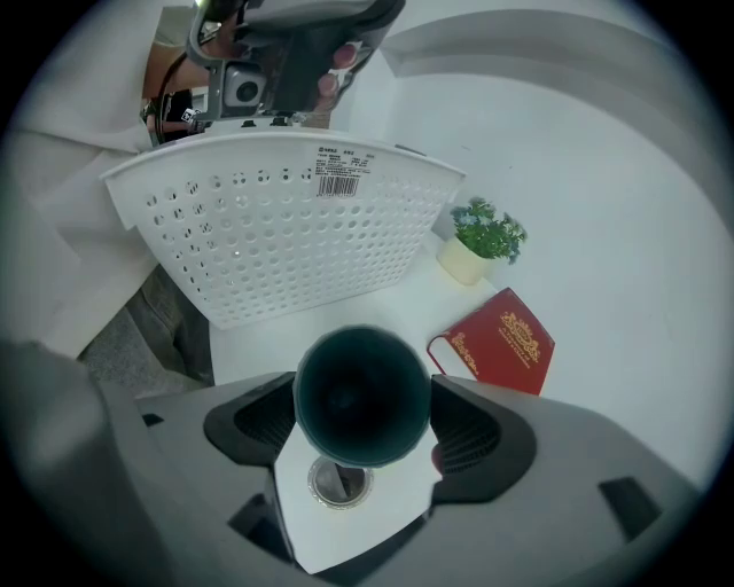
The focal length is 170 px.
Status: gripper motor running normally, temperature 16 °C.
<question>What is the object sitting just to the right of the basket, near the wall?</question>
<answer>It is a potted plant with green leaves and small bluish flowers.</answer>
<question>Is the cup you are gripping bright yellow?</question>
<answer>No, the cup in my gripper is a dark teal colour.</answer>
<question>How much more distant than pixel (342, 194) is pixel (217, 326), in meters? No need to be exact. Leave out the unit.</question>
<answer>0.05</answer>
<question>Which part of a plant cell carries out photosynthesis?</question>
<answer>The chloroplast</answer>
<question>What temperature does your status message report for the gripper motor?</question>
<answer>The gripper motor temperature is reported as 16 °C.</answer>
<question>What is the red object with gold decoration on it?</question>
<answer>A red book</answer>
<question>Pixel (459, 266) is less than 0.2 m from camera, true?</question>
<answer>No.</answer>
